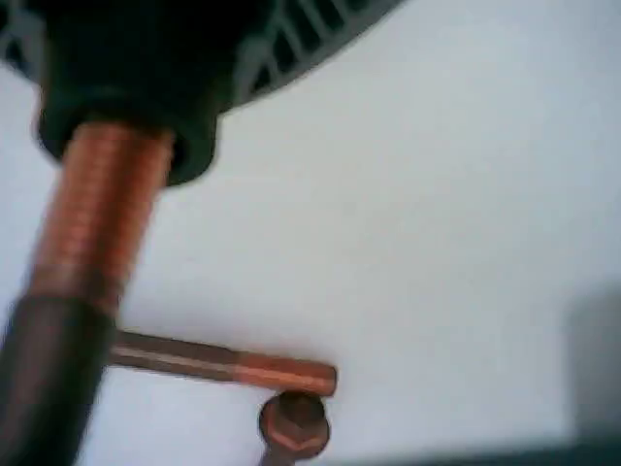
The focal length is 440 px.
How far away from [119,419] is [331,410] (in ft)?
0.315

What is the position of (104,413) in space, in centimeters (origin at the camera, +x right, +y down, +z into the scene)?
(-8.9, 8.3, 19.7)

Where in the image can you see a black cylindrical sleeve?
(126, 97)

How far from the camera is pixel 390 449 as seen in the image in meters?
0.202

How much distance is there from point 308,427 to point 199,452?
48 mm

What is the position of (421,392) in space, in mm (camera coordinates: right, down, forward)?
(59, 84, 223)

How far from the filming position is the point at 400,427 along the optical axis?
0.209 meters

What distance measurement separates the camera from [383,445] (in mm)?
203

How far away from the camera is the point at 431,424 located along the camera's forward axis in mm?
212

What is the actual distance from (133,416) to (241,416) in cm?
4.8

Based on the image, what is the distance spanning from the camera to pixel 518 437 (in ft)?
0.698

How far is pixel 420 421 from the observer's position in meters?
0.213

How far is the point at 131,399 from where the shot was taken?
20.2 cm

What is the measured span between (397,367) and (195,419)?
0.103m

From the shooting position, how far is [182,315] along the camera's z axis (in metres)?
0.235
